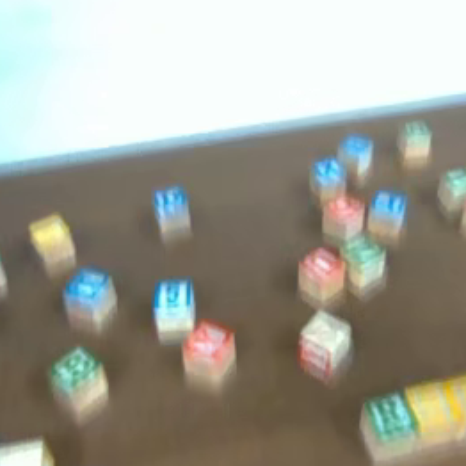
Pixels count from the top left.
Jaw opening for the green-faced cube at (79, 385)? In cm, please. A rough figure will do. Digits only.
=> 5
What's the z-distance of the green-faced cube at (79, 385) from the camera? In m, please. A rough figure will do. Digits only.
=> 0.41
